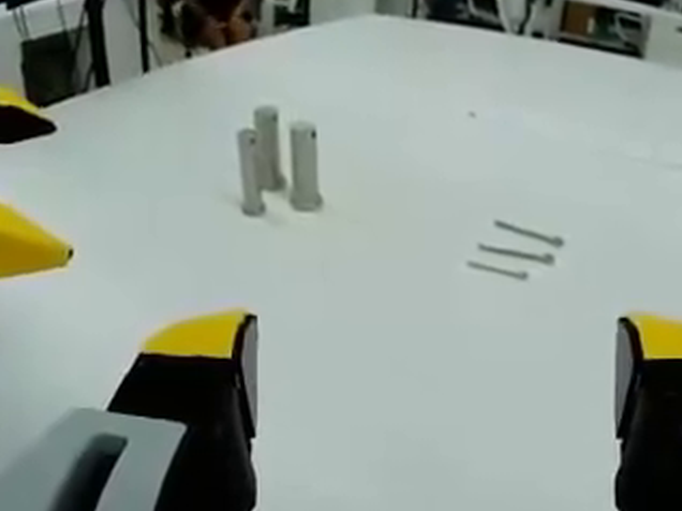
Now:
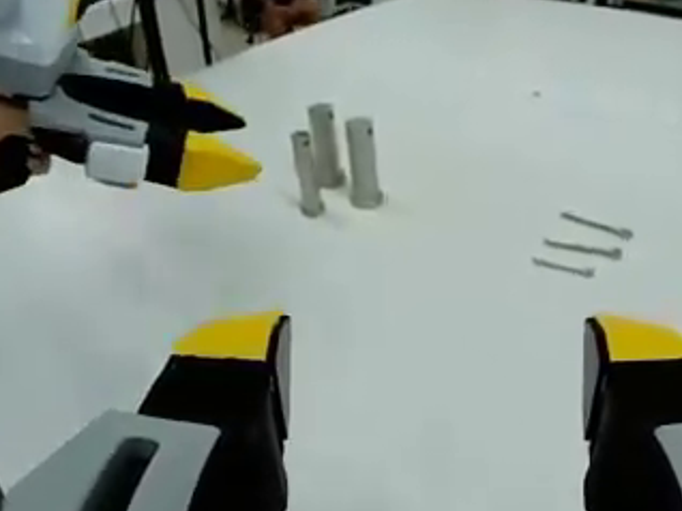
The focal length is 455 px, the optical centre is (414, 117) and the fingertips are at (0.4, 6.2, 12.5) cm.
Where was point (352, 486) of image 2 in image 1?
[315, 484]
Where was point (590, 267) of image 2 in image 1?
[524, 270]
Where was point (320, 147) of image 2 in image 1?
[264, 148]
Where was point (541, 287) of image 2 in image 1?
[479, 289]
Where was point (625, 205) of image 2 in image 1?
[558, 216]
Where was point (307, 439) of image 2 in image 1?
[265, 432]
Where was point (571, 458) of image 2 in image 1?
[531, 456]
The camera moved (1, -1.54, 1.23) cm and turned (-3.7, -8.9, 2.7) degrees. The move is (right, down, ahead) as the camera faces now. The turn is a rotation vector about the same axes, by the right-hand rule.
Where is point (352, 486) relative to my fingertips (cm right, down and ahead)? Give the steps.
In image 1: (315, 484)
Lens distortion: too large to triangulate
Estimated depth ≈ 14.2 cm
Right of the camera ≈ -2.6 cm
Down from the camera ≈ 15.3 cm
From the fingertips = (right, down, depth) - fingertips = (-2.6, 15.3, 14.2) - (0.4, 6.2, 12.5) = (-3.0, 9.1, 1.7) cm
If I closed now, would that point be between the fingertips? no
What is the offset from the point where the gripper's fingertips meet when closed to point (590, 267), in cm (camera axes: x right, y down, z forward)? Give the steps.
In image 1: (524, 270)
Lens distortion: too large to triangulate
Estimated depth ≈ 25.9 cm
Right of the camera ≈ 11.0 cm
Down from the camera ≈ 9.3 cm
From the fingertips = (right, down, depth) - fingertips = (11.0, 9.3, 25.9) - (0.4, 6.2, 12.5) = (10.6, 3.1, 13.4) cm
If I closed now, would that point be between the fingertips? no
